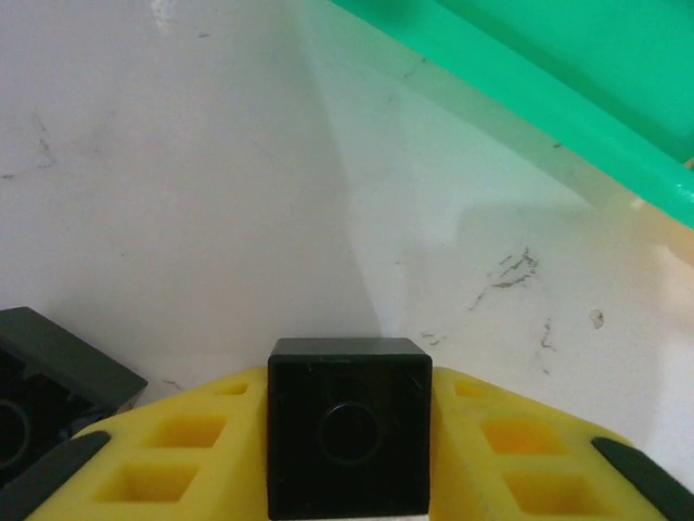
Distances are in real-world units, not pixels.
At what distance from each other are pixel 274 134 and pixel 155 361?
6.2 centimetres

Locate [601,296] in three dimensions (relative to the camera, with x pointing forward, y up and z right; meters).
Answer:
(0.113, -0.010, 0.069)

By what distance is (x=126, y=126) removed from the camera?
0.100m

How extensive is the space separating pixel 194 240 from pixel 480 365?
0.078m

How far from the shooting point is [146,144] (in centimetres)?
10.0

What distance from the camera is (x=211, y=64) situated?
10.2 centimetres

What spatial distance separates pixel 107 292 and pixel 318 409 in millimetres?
58

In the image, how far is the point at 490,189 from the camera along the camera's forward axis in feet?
0.360

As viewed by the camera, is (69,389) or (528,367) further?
(528,367)

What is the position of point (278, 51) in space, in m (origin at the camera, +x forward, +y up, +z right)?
(0.104, 0.051, -0.017)

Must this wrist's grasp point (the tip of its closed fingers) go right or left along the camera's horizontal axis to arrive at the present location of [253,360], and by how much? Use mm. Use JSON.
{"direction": "left", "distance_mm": 23}

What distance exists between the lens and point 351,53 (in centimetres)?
10.6

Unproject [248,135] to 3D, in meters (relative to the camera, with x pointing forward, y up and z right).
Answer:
(0.103, 0.030, -0.024)

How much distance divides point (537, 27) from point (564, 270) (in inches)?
2.54

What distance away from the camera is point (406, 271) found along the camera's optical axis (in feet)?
0.352

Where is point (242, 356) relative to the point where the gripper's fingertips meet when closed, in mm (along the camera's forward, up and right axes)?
(7, 6, -26)

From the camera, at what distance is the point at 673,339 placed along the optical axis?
0.378 feet

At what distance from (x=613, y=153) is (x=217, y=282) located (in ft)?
0.285

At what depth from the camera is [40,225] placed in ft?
0.320

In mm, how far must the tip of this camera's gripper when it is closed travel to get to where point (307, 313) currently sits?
21

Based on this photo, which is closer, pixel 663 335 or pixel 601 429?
pixel 601 429

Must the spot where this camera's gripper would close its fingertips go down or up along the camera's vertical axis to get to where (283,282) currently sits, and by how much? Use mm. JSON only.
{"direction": "up", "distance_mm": 24}

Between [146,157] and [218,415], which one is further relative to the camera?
[146,157]

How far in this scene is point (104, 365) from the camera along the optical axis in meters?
0.092

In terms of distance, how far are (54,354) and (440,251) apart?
8.8 cm
